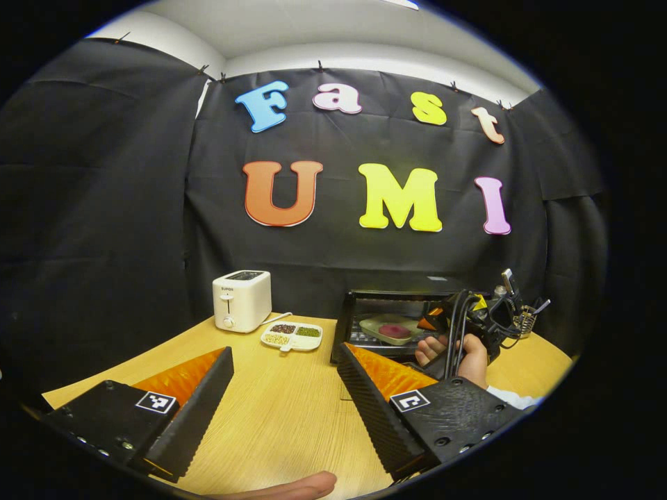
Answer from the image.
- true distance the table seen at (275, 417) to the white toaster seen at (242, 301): 0.361 m
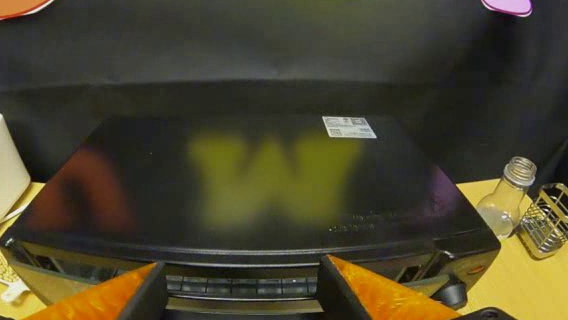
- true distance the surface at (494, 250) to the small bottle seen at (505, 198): 0.168 m
